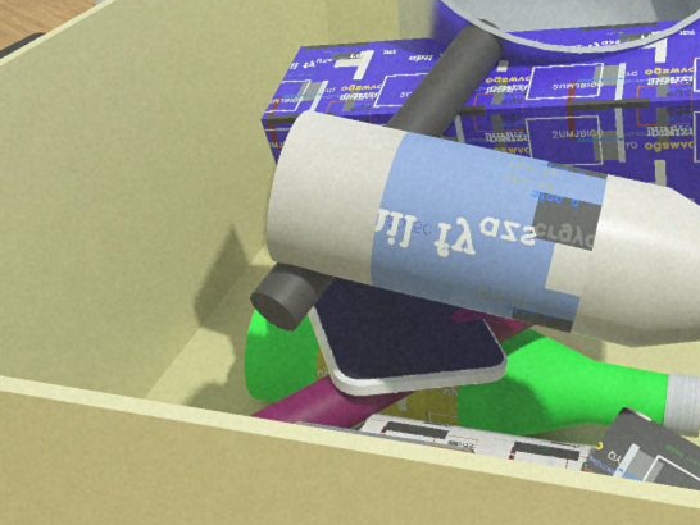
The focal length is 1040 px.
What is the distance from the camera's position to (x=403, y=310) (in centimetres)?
47.3

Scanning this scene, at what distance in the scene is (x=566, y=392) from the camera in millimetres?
511

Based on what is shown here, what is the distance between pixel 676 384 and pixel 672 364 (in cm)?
9.2

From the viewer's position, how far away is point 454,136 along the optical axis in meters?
0.467

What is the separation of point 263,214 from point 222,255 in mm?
70

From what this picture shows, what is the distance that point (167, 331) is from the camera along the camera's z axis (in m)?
0.609

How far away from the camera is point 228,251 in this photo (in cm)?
68.1

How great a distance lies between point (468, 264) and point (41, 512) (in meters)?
0.171

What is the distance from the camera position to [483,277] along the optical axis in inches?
14.39

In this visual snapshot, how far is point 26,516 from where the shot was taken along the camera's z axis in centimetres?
25.6

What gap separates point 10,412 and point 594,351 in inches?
16.95

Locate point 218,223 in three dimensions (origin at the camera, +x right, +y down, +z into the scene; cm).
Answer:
(-8.3, -2.5, 66.0)

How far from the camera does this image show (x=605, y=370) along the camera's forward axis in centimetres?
51.6

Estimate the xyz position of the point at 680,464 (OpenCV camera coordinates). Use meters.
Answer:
(0.126, 0.077, 0.397)

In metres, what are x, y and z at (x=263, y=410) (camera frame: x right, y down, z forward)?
(-0.036, 0.061, 0.429)

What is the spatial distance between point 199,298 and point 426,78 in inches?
9.93

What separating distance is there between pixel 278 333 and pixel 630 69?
0.727 ft

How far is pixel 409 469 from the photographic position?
0.210 m
